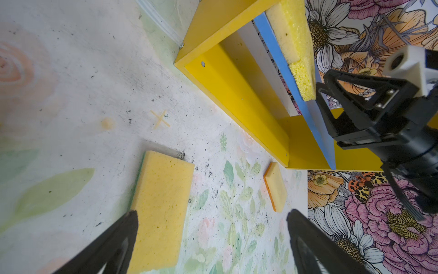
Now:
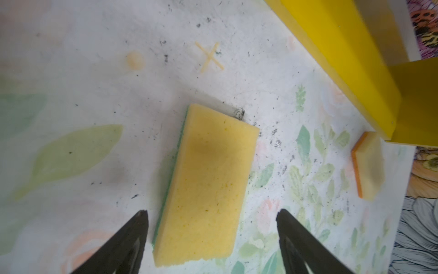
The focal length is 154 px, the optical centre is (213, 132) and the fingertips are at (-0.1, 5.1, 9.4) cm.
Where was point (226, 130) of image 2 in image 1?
[172, 167]
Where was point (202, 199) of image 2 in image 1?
[155, 218]
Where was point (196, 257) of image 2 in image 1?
[149, 267]
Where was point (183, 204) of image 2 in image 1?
[140, 223]
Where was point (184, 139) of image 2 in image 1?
[142, 175]
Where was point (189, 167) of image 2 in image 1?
[146, 194]
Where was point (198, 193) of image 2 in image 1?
[151, 213]
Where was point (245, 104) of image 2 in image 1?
[185, 148]
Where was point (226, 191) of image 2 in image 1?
[172, 211]
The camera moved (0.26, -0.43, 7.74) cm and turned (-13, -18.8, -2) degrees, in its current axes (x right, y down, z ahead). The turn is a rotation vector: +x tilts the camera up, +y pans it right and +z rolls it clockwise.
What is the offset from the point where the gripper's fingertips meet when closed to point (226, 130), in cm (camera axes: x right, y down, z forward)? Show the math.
Same point in image 1: (172, 167)
Lens distortion: small
Without the rotation = (172, 167) rotated by (13, 18.8, 2) degrees = (223, 130)
Parallax in x = 223 − 226 = -3 px, too small to triangulate
Depth by eye ≈ 13.0 cm
Right of the camera = (x − centre x) × depth ÷ focal length = (226 − 213) × 13.0 ÷ 154 = 1.1 cm
Down from the camera = (y − centre y) × depth ÷ focal length = (130 − 132) × 13.0 ÷ 154 = -0.2 cm
From the fingertips = (right, down, depth) − fingertips = (1.1, -0.2, 13.0) − (-0.1, 5.1, 9.4) = (1.2, -5.3, 3.6) cm
If I closed now, would that point be between the fingertips? no
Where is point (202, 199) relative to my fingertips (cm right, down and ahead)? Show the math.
Same point in image 1: (155, 218)
Lens distortion: small, but non-square pixels can throw off triangulation
Depth by eye ≈ 12.4 cm
Right of the camera ≈ -0.9 cm
Down from the camera ≈ 5.0 cm
From the fingertips = (right, down, depth) − fingertips = (-0.9, 5.0, 12.4) − (-0.1, 5.1, 9.4) = (-0.8, -0.1, 3.0) cm
If I closed now, would that point be between the fingertips? no
